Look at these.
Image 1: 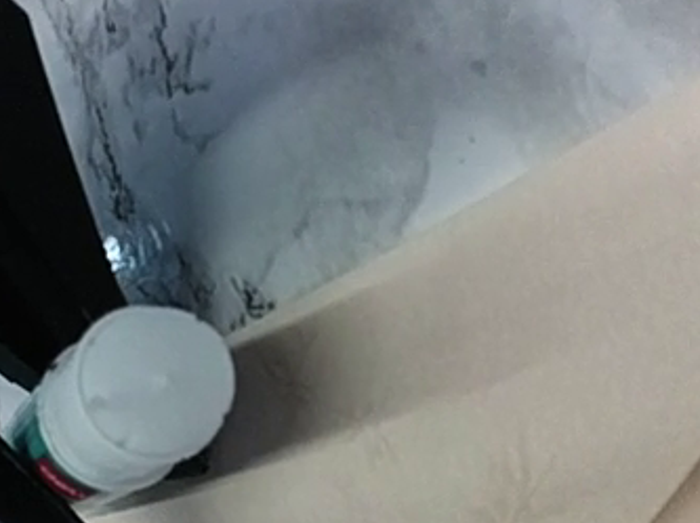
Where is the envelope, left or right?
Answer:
right
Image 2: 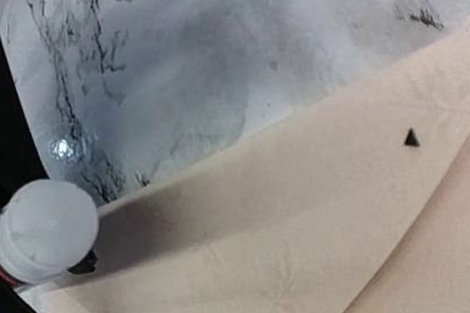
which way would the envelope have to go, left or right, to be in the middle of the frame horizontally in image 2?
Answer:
left
